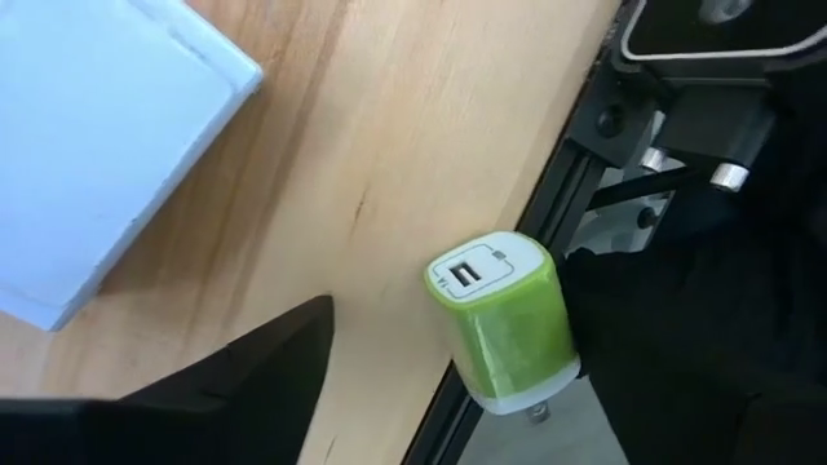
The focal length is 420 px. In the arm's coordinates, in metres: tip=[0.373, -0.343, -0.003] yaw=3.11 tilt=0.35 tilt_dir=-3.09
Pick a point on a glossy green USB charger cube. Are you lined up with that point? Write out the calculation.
Glossy green USB charger cube: pixel (502, 323)
Spot straight below the gripper: (455, 309)
Offset right in the image ≈ 0.003 m
Offset up in the image ≈ 0.005 m, after correcting for the viewing angle (in raw pixels, the point is below the landing spot)
Image right, in the arm's axes = (cos(yaw), sin(yaw)) = (cos(3.11), sin(3.11)) = (-1.000, 0.032)
Image up, in the arm's axes = (-sin(yaw), cos(yaw)) = (-0.032, -1.000)
Move = offset right × image right + offset up × image up = 0.003 × (-1.000, 0.032) + 0.005 × (-0.032, -1.000) = (-0.003, -0.005) m
New position = tip + move = (0.373, -0.343) + (-0.003, -0.005) = (0.370, -0.348) m
Length of the move = √((-0.003)² + (-0.005)²) = 0.006 m
Lined up (within 0.02 m)? 0.006 < 0.02, so yes
